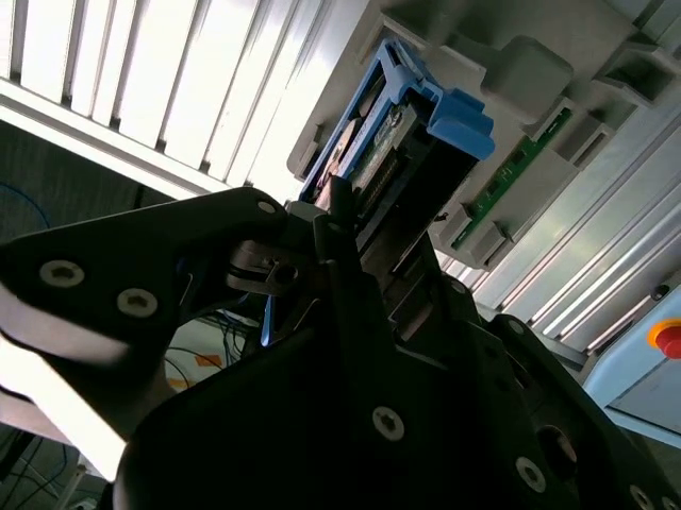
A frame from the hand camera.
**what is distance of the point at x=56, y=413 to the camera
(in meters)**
0.069 metres

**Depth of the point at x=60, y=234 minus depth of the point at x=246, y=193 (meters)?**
-0.037 metres

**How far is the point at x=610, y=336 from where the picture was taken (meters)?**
0.441 metres

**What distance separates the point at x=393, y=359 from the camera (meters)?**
0.080 metres

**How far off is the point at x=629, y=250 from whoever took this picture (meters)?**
0.386 metres

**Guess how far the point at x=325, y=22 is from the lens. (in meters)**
0.300 metres

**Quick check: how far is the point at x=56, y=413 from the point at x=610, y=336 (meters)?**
0.504 metres

